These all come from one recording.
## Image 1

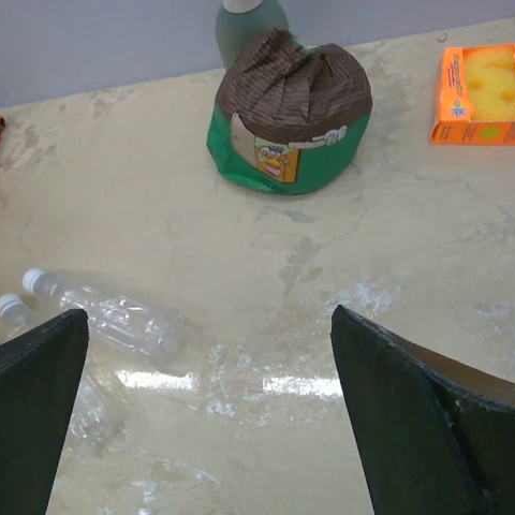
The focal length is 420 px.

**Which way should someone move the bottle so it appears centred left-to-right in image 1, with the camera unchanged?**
Right

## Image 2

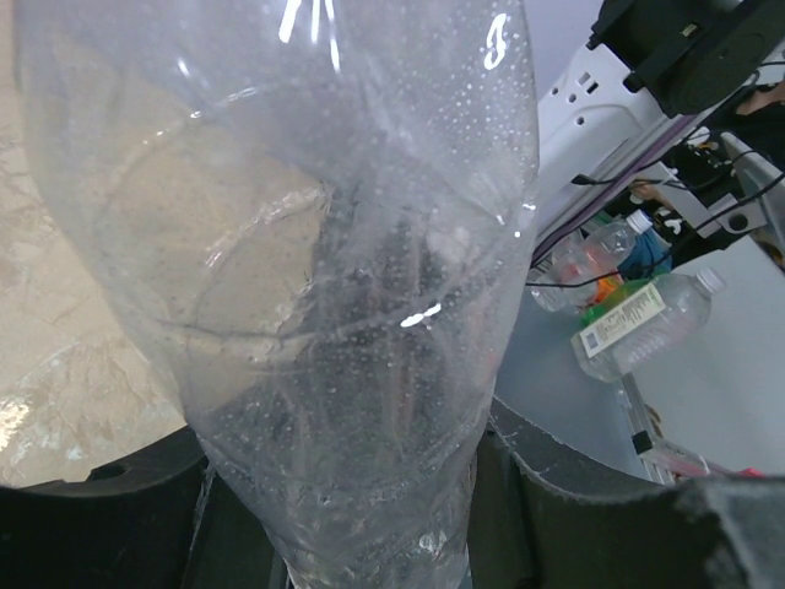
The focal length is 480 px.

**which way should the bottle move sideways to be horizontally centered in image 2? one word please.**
Left

